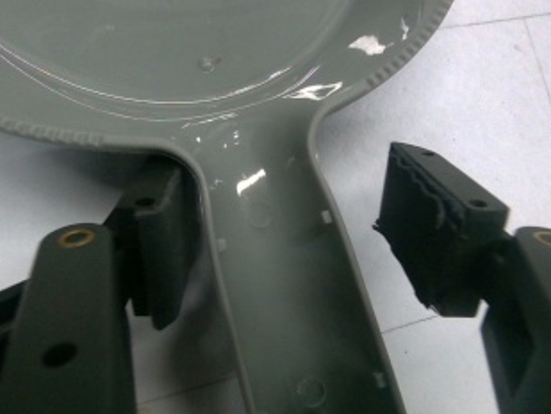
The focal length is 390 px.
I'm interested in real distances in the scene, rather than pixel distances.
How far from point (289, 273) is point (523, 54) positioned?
0.393 feet

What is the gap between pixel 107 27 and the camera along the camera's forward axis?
110 millimetres

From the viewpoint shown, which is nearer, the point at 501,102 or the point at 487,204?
the point at 487,204

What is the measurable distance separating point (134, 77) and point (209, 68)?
2.2cm

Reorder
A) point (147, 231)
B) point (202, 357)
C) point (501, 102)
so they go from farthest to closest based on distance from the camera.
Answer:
point (501, 102) > point (202, 357) > point (147, 231)

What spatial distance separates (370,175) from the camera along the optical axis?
0.397 feet

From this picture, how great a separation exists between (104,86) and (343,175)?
74 millimetres

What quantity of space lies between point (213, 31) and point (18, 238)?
0.259 feet

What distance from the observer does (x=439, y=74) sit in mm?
132

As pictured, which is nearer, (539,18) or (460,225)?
(460,225)

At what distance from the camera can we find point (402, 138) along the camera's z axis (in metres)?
0.126

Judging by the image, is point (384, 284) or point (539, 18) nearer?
point (384, 284)

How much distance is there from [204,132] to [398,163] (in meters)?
0.051

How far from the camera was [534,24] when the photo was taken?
142 millimetres

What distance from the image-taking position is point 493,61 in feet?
0.449

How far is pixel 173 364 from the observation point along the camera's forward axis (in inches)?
4.02

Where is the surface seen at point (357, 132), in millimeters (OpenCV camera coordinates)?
(26, -23, 123)

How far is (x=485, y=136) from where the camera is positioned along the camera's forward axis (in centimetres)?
13.1

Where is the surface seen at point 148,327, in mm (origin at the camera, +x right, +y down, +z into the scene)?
(-34, 32, 103)

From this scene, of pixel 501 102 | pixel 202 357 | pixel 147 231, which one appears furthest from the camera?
pixel 501 102

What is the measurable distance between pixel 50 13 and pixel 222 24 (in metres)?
0.048

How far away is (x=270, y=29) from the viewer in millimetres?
115

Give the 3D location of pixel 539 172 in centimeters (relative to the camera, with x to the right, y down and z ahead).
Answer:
(9.0, -1.2, 13.3)
